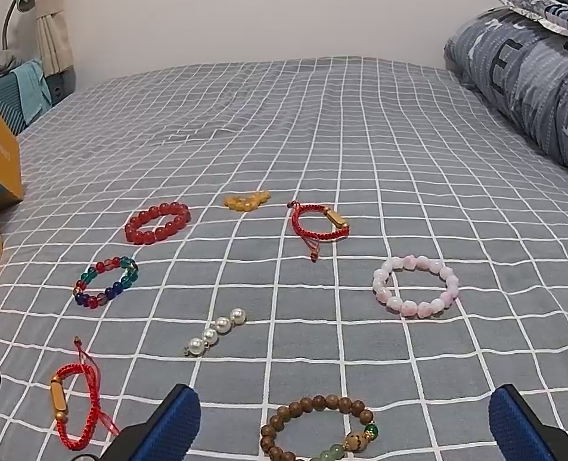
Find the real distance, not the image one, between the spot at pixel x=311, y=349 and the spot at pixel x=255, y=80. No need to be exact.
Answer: Around 97 cm
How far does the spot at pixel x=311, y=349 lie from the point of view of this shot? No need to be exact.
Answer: Around 24 cm
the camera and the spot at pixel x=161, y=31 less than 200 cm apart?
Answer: Yes
